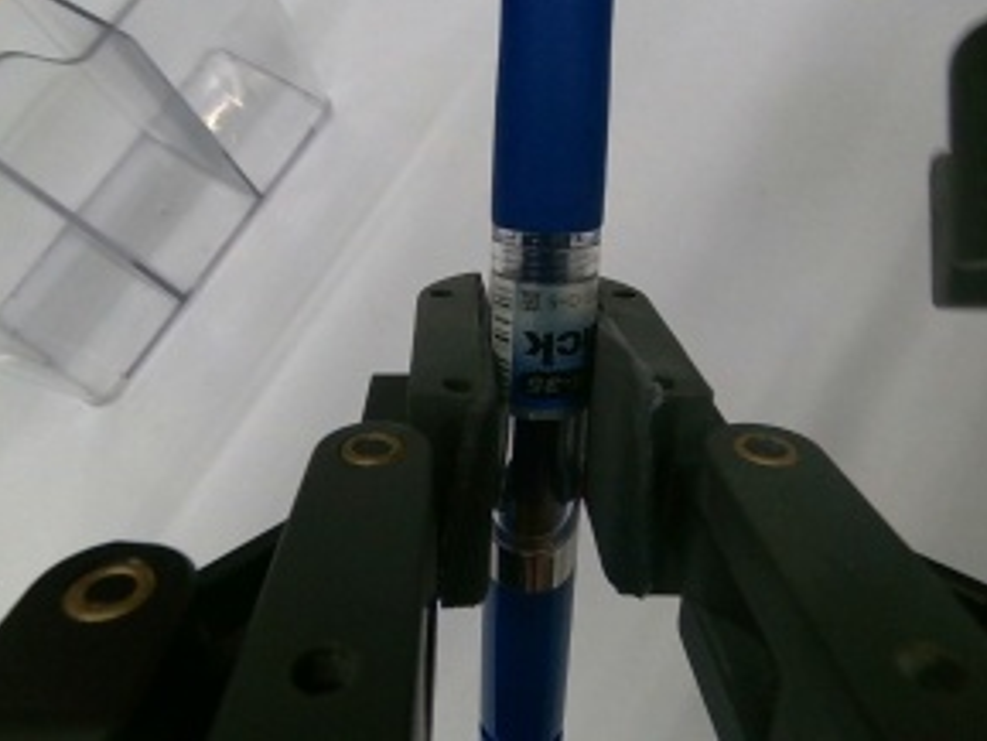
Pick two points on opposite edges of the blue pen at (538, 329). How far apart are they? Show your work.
Real span ≈ 1.3 cm
Opposite edges: (494, 328), (593, 332)
Span in the image = √((593 - 494)² + (332 - 328)²) = 99 px
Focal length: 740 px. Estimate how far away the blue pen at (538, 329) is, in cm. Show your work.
Distance from the camera = focal length × real span / span in the image = 740 × 1.3 / 99 = 9.7 cm
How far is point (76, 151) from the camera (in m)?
0.174
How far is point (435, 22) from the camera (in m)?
0.263
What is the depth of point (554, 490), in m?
0.104
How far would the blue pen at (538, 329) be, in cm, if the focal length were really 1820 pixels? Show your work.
Distance from the camera = focal length × real span / span in the image = 1820 × 1.3 / 99 = 23.9 cm
